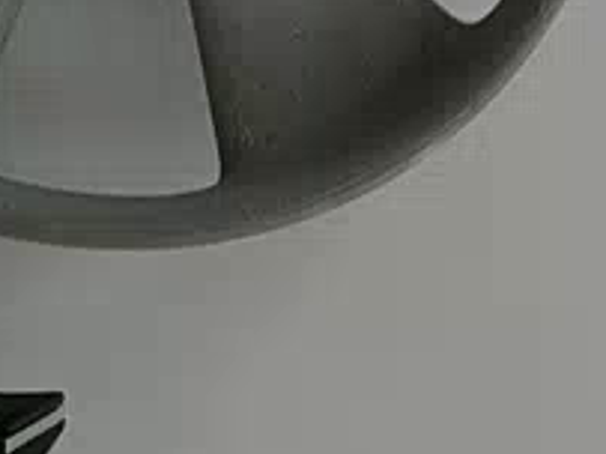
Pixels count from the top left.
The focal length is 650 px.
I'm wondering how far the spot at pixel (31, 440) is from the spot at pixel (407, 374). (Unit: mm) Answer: 186
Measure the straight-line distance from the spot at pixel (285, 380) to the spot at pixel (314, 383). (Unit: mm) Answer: 13
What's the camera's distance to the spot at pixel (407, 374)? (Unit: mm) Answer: 290
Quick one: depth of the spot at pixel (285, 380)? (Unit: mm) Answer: 291
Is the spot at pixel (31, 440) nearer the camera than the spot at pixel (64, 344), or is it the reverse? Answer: spot at pixel (31, 440)
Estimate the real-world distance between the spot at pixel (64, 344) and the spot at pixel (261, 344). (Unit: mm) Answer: 84
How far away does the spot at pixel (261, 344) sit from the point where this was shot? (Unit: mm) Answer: 289
